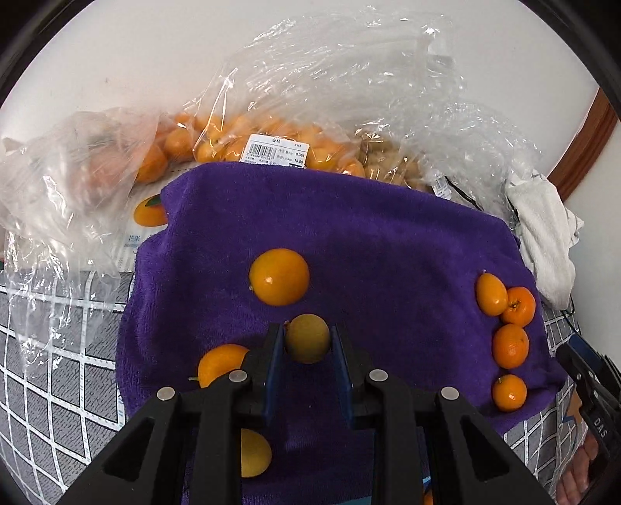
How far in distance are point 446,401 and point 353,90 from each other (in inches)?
10.58

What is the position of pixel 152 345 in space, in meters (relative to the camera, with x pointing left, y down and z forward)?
(0.073, 0.035, 0.092)

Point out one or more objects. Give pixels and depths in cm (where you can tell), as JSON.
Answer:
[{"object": "small yellowish fruit", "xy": [307, 338], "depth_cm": 12.0}, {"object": "yellow fruit", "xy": [254, 452], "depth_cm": 8.6}, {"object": "purple towel", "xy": [387, 241], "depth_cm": 19.2}, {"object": "large orange", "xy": [279, 277], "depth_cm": 12.8}, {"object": "deeper orange mandarins", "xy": [510, 345]}]

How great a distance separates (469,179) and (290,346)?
10.82 inches

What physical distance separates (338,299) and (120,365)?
5.32 inches

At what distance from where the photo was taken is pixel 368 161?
222 mm

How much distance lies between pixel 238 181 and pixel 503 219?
1.215ft

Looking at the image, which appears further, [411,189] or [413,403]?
[411,189]

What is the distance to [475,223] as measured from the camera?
0.672 feet

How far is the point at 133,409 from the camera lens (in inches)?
2.82

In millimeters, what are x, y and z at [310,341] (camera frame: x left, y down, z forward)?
(-2, 37, 119)

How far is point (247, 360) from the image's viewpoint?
8.8 centimetres

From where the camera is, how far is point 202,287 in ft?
0.434

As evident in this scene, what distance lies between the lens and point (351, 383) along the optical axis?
2.89 inches

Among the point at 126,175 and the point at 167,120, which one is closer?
the point at 126,175

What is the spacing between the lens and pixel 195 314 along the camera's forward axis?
0.124 m

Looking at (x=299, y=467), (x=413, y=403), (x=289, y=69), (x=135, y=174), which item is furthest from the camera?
(x=289, y=69)

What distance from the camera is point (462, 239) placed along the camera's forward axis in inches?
8.30
